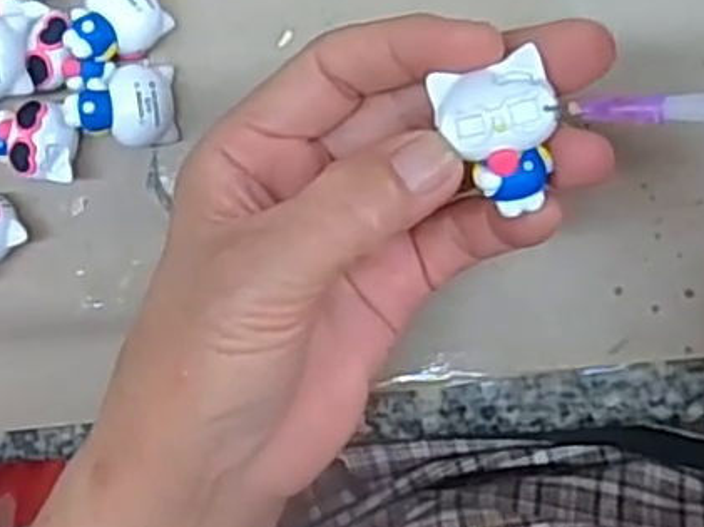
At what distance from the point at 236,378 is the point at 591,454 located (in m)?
0.162

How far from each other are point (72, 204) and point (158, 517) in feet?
0.364

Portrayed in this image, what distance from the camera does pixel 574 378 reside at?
0.312 meters

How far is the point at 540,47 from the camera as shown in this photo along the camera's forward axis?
0.708 feet

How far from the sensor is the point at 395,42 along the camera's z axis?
0.726 feet

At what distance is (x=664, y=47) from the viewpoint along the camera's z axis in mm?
295

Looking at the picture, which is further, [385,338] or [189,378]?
[385,338]

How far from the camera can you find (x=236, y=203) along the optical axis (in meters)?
0.233

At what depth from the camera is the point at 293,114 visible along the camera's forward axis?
0.236 meters

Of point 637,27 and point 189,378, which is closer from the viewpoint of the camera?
point 189,378

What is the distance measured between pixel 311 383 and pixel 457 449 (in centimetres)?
11.5

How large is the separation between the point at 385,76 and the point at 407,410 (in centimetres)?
12.4

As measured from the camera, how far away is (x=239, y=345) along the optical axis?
21.7cm

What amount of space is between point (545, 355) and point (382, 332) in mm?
67

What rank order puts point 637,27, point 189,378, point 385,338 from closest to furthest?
1. point 189,378
2. point 385,338
3. point 637,27

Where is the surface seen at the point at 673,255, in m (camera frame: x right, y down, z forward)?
(0.091, -0.004, 0.300)

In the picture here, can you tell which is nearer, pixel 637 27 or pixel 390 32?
pixel 390 32

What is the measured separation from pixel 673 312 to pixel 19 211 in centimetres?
20.2

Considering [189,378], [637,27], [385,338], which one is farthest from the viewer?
[637,27]

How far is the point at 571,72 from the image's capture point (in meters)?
0.217

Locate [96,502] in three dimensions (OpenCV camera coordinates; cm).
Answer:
(-6.5, 6.0, 24.2)

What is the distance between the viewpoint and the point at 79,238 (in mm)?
308

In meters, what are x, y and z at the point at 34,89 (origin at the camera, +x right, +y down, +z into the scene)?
(-0.099, -0.054, 0.283)
